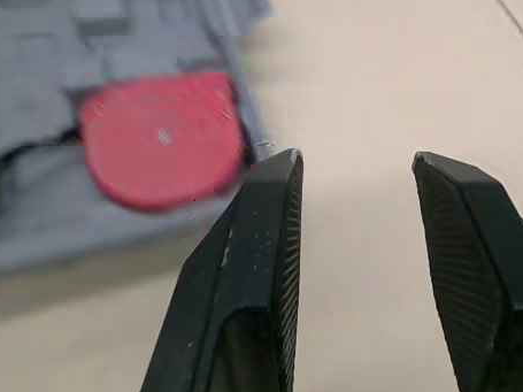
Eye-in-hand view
Input: Measure the width of the pink tape measure from the image.
Output: 5.6 cm.
Input: Range to the pink tape measure?
Output: 16.7 cm.
